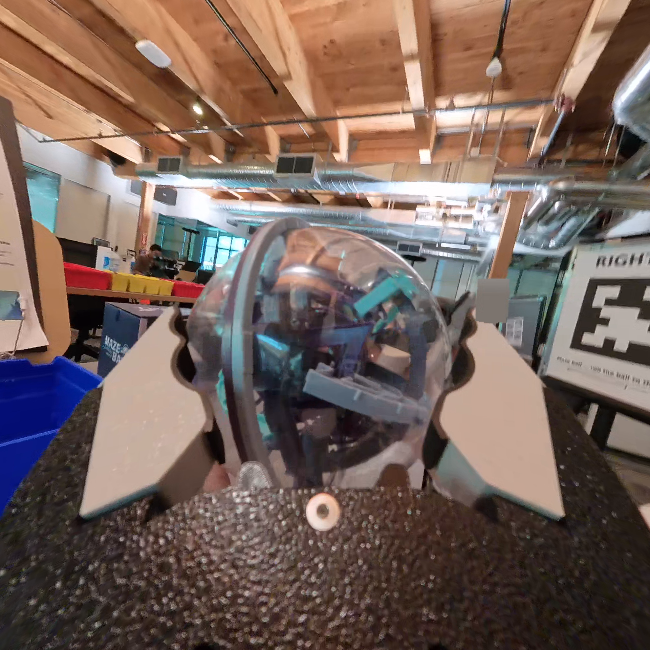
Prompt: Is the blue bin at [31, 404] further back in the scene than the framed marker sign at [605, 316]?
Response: No.

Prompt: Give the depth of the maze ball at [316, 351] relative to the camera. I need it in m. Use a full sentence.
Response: The maze ball at [316, 351] has a depth from the camera of 0.12 metres.

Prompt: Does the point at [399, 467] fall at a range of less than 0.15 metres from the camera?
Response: Yes.

